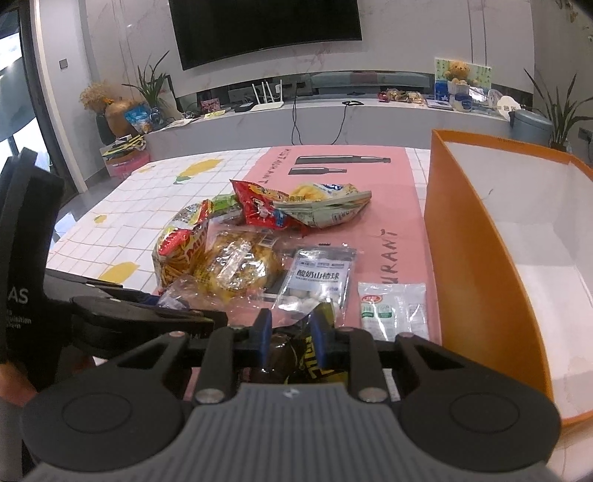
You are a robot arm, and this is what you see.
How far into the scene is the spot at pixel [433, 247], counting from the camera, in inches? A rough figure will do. 10 inches
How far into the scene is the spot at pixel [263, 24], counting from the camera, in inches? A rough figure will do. 48 inches
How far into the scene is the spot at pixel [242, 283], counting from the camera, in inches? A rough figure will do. 10 inches
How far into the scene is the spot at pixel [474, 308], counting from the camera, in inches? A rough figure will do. 5 inches
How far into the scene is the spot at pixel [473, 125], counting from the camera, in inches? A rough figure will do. 46 inches
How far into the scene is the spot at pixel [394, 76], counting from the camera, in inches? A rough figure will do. 53 inches
